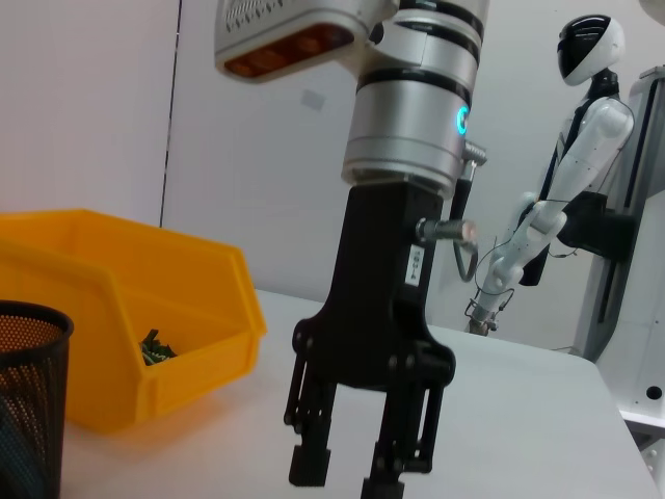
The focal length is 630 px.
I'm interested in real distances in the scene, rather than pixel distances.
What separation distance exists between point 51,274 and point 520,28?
206.3cm

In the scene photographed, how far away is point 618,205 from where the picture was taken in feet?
6.65

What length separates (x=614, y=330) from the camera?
2.00 m

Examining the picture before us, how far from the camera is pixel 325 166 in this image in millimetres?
841

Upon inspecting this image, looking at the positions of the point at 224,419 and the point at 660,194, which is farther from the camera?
the point at 660,194

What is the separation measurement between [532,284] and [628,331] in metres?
0.31

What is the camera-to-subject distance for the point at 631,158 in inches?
78.86

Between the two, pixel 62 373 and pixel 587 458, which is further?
pixel 587 458

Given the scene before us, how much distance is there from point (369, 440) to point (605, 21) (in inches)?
73.46

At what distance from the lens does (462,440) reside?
1.622 feet

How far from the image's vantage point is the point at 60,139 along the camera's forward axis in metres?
0.66

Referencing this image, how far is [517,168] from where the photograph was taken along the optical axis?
2183 mm

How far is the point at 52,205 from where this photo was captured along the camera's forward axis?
0.67 meters

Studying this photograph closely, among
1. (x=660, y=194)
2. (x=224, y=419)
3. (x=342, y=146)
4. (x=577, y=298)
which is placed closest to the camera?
(x=224, y=419)

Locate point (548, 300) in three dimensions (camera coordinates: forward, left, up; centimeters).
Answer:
(231.6, -80.9, -17.7)

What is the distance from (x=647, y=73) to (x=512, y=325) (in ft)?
3.15

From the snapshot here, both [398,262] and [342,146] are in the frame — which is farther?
[342,146]

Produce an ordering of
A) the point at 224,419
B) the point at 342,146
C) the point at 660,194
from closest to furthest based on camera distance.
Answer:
the point at 224,419, the point at 342,146, the point at 660,194

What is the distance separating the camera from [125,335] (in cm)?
40.7

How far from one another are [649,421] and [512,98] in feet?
3.65

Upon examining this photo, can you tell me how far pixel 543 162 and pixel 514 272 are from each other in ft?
1.68

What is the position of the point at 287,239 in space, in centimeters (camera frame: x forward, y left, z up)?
(86.7, 5.3, 1.8)

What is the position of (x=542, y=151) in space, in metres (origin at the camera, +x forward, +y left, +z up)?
(2.157, -0.735, 0.343)
